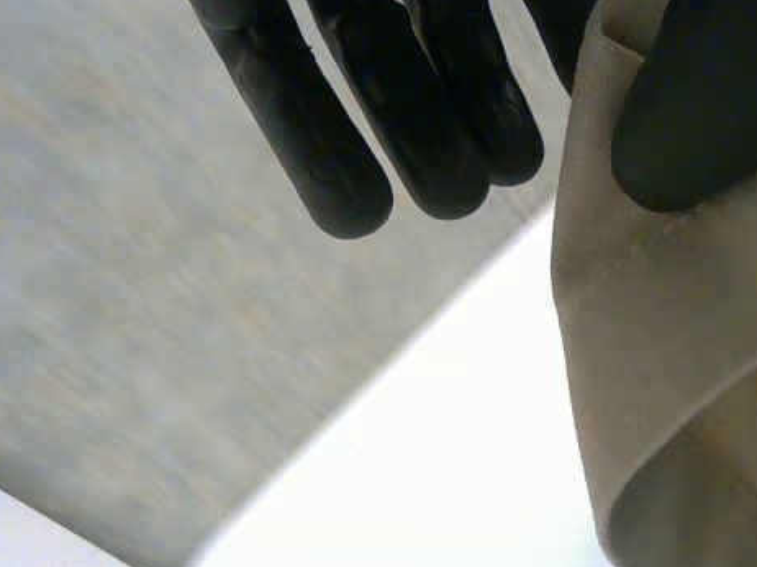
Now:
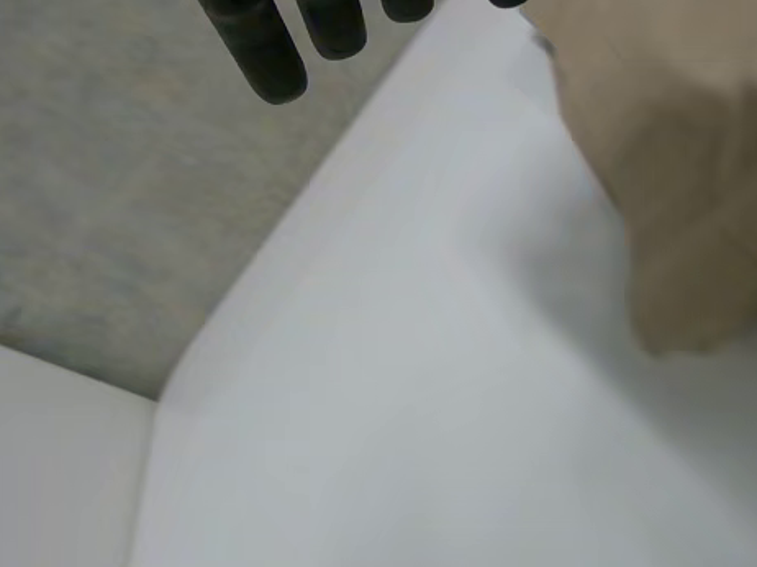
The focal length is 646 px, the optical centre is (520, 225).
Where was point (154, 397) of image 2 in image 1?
out of view
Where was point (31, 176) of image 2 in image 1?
[133, 378]
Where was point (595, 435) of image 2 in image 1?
out of view
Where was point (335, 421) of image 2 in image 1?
out of view
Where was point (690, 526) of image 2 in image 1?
out of view
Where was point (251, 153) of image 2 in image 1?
[306, 375]
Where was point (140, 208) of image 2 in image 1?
[207, 412]
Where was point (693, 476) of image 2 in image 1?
out of view
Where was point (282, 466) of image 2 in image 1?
out of view
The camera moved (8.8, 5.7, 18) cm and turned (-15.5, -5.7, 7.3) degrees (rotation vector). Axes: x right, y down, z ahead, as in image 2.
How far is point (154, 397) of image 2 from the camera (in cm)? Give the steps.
In image 1: out of view, so can't triangulate
Estimated depth: about 62.1 cm
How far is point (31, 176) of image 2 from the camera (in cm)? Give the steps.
In image 1: (133, 378)
Lens distortion: small
Without the rotation = (133, 378) rotated by (15.5, 5.7, -7.3) degrees = (237, 237)
Parallax in x = 237 - 31 = 206 px
Pixels from centre = 237 - 520 = -283 px
Depth = (focal length * move right - pixels from centre * move ahead) / parallax = (646 * 8.8 - (-283) * 18) / 206 = (5684.8 - (-5094)) / 206 = 10778.8 / 206 = 52.3 cm
